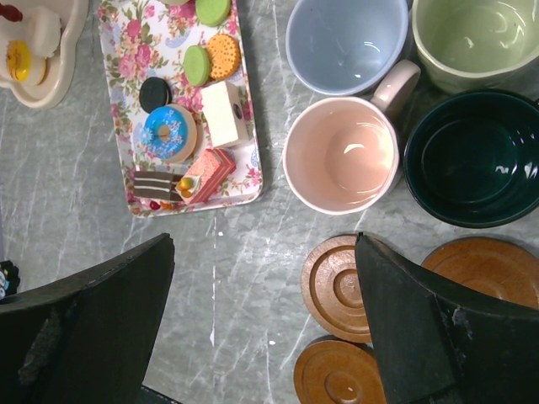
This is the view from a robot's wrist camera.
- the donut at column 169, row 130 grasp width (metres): 0.067
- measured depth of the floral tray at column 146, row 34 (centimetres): 42.5
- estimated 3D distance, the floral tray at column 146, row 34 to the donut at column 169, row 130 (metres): 0.148
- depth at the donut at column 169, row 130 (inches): 15.1
